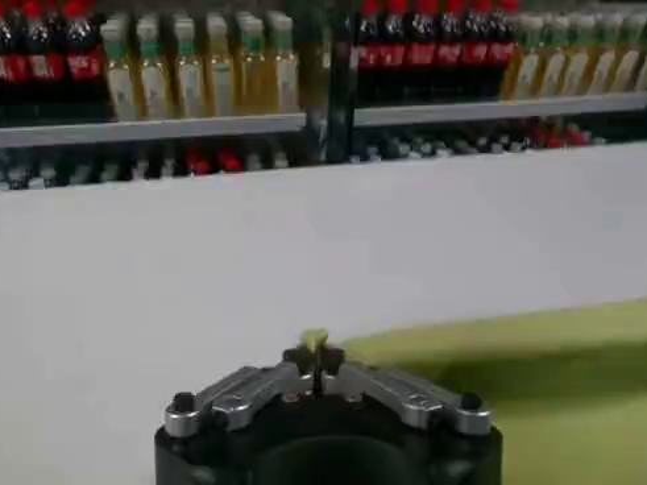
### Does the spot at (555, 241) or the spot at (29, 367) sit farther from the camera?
The spot at (555, 241)

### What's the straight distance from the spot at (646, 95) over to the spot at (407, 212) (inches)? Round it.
47 inches

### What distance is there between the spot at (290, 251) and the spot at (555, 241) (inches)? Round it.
10 inches

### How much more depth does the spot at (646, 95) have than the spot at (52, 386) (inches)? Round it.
41 inches

